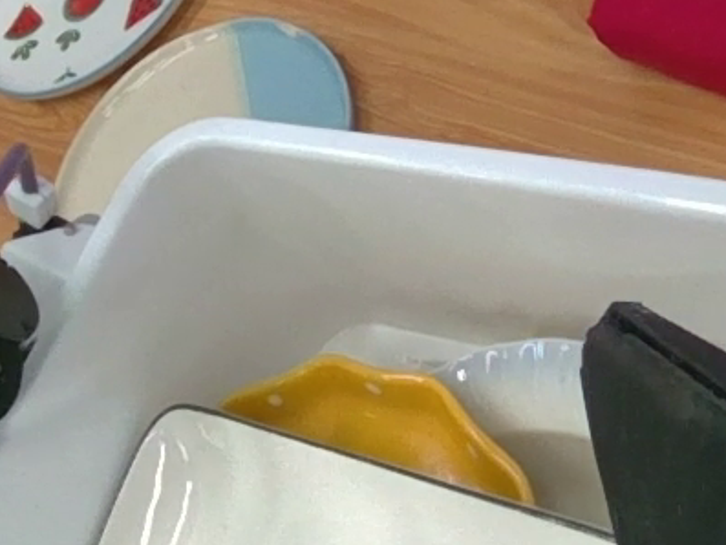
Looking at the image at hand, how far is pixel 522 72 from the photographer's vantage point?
630mm

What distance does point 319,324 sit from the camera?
515mm

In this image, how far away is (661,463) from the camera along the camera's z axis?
0.417 feet

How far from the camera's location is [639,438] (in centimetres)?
13.3

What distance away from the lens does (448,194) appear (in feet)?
1.322

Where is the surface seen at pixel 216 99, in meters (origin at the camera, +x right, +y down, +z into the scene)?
(-0.091, -0.107, 0.716)

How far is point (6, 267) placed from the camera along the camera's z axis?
1.353 feet

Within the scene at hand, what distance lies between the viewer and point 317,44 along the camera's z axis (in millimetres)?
688

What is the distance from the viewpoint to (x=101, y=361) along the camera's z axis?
448mm

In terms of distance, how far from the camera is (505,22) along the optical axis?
65.1 cm
